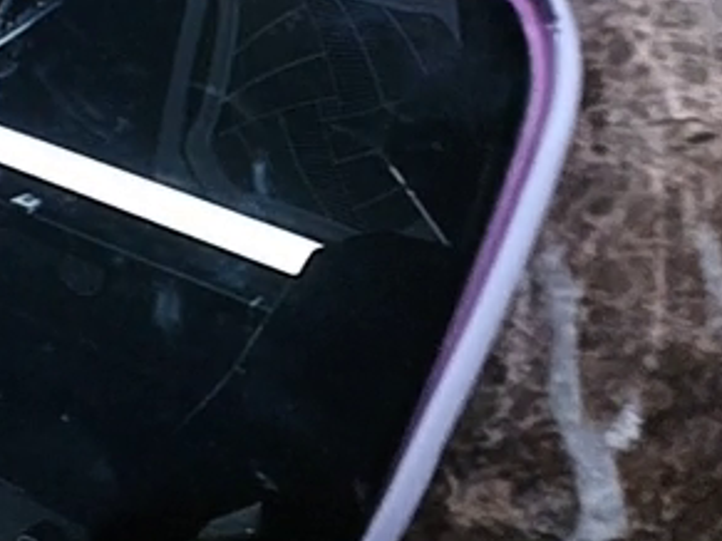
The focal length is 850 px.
State how much farther from the camera point column 559, row 509 is than point column 408, row 26. Use inches. Return JSON.
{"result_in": 0.9}
Is point column 564, row 398 more than 2 inches from where the picture was taken? Return JSON.
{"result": true}
Estimate the distance from the camera to point column 251, row 167. Use inches. Return JSON.
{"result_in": 3.1}
camera to point column 284, row 234 distance pls
Use inches. Return JSON.
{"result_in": 3.1}
